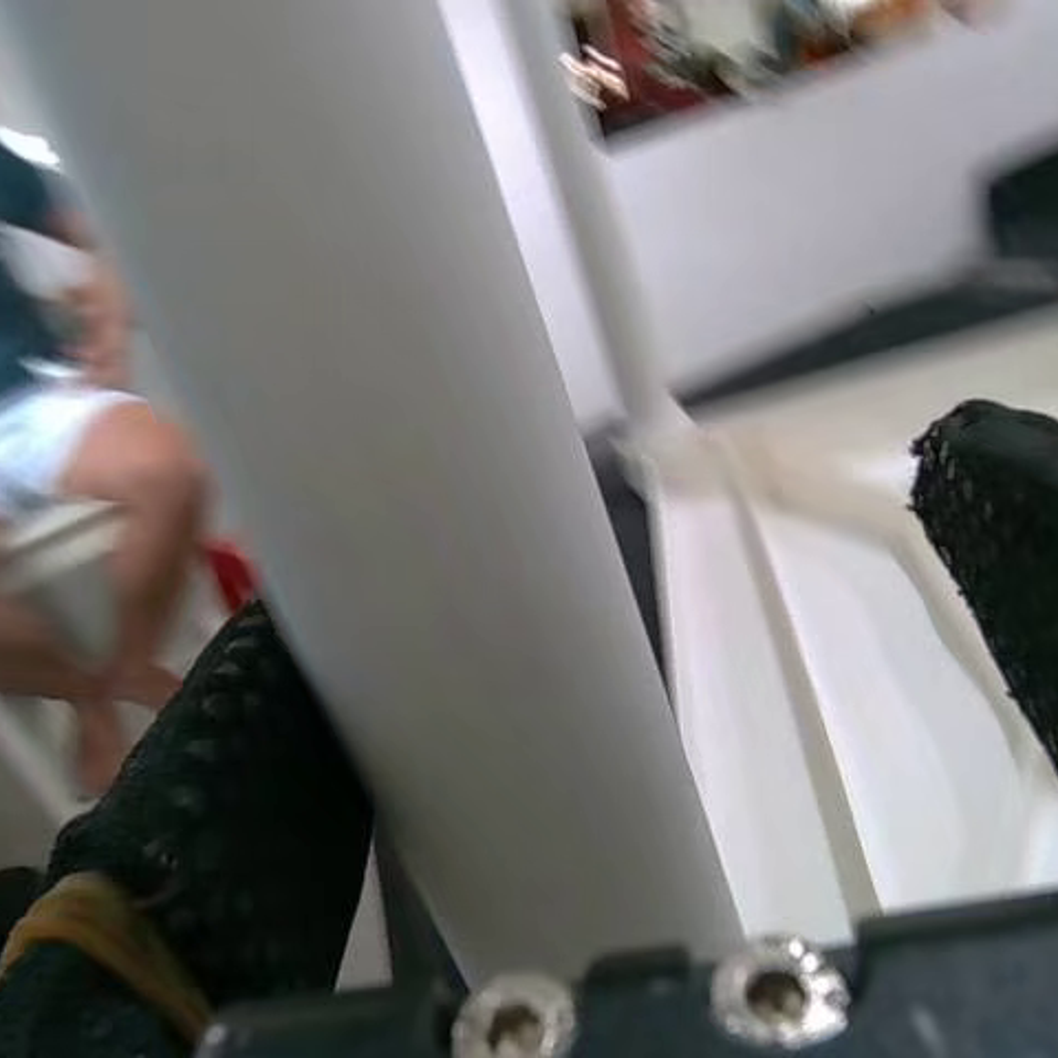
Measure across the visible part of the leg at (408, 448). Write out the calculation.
Physical span: about 2.7 cm
Opposite edges: (244, 527), (560, 376)
Span in the image = sqrt((560 - 244)^2 + (527 - 376)^2) = 350 px
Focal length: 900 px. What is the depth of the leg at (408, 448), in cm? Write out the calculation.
Distance = focal length * physical span / span in the image = 900 * 2.7 / 350 = 6.9 cm
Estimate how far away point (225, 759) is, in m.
0.066
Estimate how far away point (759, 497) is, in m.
0.538
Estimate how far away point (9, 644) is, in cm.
88.6
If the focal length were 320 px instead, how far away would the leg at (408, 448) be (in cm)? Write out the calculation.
Distance = focal length * physical span / span in the image = 320 * 2.7 / 350 = 2.5 cm
